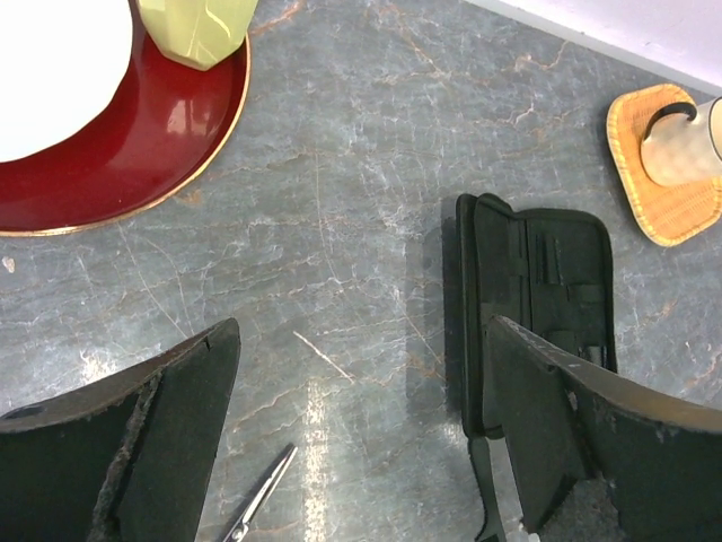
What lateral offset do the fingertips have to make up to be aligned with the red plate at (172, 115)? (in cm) 14.9 cm to the left.
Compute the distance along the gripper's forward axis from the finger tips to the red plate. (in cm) Approx. 22.9 cm.
